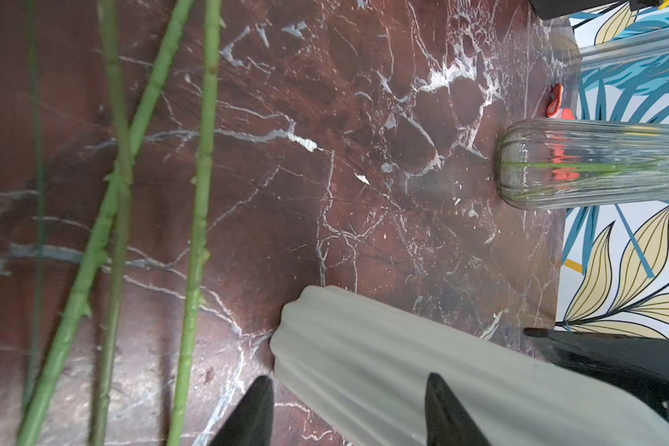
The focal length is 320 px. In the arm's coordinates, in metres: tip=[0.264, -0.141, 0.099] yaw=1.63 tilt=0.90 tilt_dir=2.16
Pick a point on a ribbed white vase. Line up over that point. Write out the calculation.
Ribbed white vase: at (574, 435)
Spot straight below the gripper: (216, 311)
Gap right in the picture ≈ 0.036 m
Gap up in the picture ≈ -0.008 m
Picture right, in the arm's axes = (cos(yaw), sin(yaw)) = (cos(1.63), sin(1.63)) = (-0.059, 0.998)
Picture up, in the arm's axes = (-sin(yaw), cos(yaw)) = (-0.998, -0.059)
Move = gap right * picture right + gap up * picture up = 0.036 * (-0.059, 0.998) + (-0.008) * (-0.998, -0.059) = (0.006, 0.036) m
New position = tip + move = (0.264, -0.141) + (0.006, 0.036) = (0.270, -0.105) m
Distance to move = sqrt(0.006^2 + 0.036^2) = 0.036 m
Already lined up (within 0.02 m)? 0.036 >= 0.02, so no
